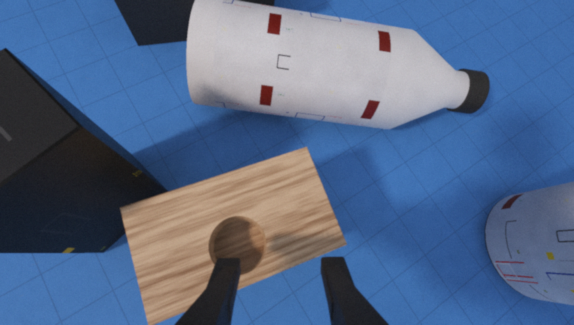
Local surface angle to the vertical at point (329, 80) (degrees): 47 deg
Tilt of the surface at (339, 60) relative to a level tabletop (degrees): 23 deg
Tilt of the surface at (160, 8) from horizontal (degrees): 90 deg
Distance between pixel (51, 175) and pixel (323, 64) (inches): 5 in
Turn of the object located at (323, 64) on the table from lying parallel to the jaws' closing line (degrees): 5 deg
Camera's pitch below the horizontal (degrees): 72 deg
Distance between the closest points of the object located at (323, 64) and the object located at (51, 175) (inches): 2 in
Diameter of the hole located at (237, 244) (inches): 1 in
